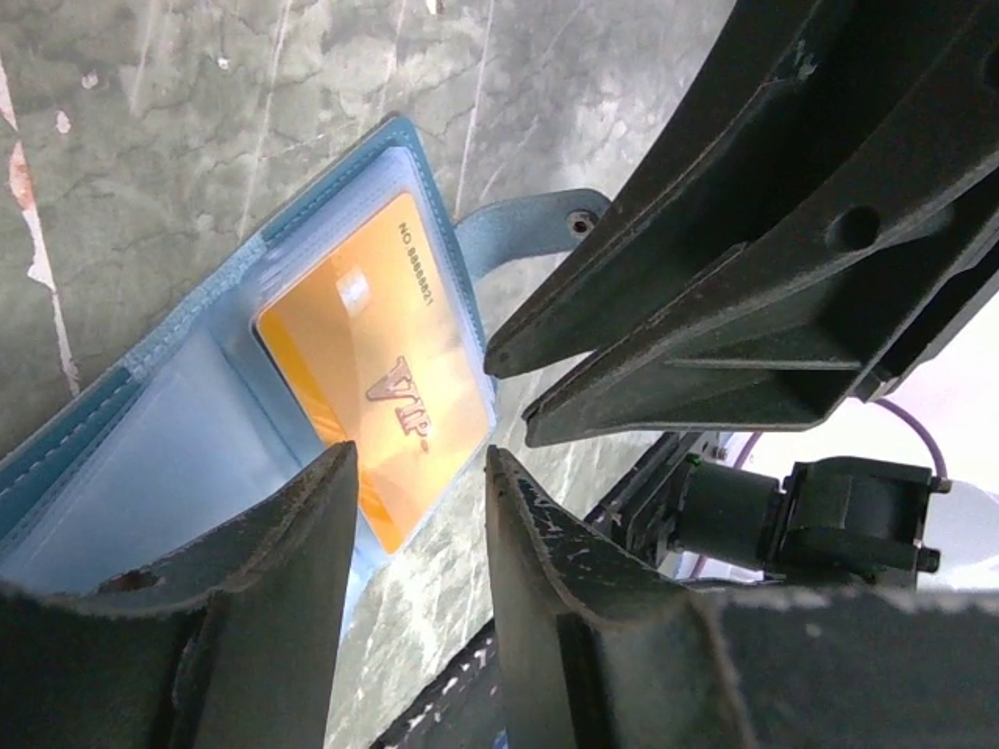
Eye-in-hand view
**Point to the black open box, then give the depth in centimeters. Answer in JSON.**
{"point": null, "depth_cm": null}

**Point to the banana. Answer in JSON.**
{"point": null}

